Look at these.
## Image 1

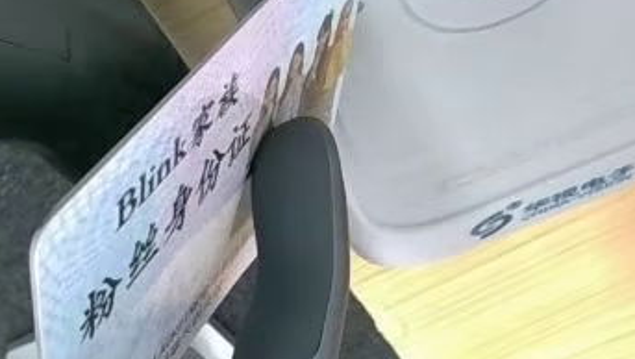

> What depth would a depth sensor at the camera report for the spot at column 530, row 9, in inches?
I'd estimate 5.9 inches.
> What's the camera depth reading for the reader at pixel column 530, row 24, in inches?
Depth: 6.0 inches.
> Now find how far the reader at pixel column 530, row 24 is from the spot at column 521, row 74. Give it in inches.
It's about 0.4 inches.
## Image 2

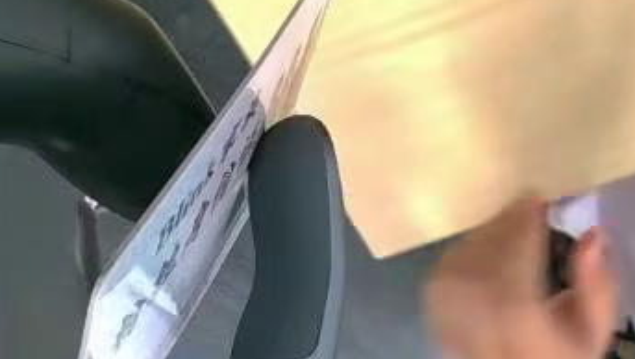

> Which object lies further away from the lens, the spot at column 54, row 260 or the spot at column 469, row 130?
Looks like the spot at column 54, row 260.
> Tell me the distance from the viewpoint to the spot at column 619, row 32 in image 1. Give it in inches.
6.2 inches or so.
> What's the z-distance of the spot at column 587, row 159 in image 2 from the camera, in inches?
The camera is 20.9 inches from the spot at column 587, row 159 in image 2.
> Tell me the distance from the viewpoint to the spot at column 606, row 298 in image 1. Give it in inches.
Somewhere near 10.3 inches.
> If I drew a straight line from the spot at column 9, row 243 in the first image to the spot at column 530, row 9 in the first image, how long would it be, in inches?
Best guess: 43.0 inches.
